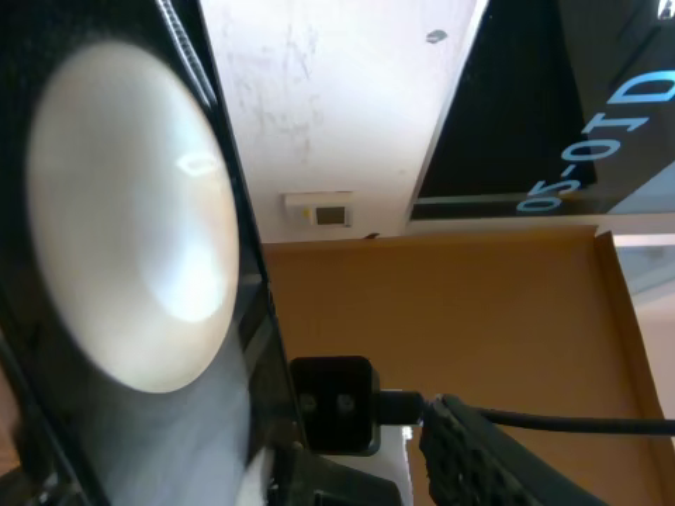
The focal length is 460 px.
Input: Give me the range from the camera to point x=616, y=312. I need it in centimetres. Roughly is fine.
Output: 93 cm.
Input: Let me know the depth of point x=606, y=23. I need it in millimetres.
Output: 537 mm.
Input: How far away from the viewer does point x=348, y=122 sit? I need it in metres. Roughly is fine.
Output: 0.62 m.
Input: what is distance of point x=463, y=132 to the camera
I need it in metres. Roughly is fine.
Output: 0.72 m.
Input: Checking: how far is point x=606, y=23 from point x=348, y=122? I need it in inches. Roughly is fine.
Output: 12 in.
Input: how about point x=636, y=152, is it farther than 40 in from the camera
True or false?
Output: False.
